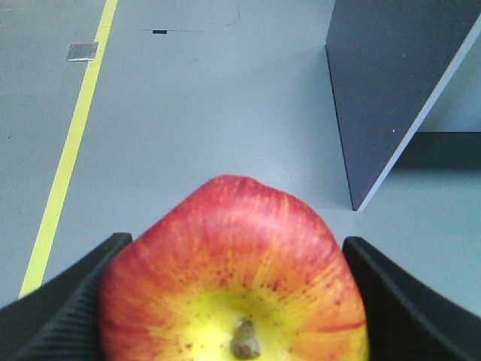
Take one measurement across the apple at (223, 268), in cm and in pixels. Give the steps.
Actual size ≈ 6.4 cm
Edge pixels: (107, 268), (348, 268)
Apparent size = 348 - 107 = 241 px
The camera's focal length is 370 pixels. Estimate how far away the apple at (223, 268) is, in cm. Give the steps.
Distance = focal length × actual size / apparent size = 370 × 6.4 / 241 = 9.8 cm
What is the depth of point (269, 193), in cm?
10.5
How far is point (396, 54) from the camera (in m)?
0.863
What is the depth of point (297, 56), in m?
1.550
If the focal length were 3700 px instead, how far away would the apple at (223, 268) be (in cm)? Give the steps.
Distance = focal length × actual size / apparent size = 3700 × 6.4 / 241 = 98.3 cm
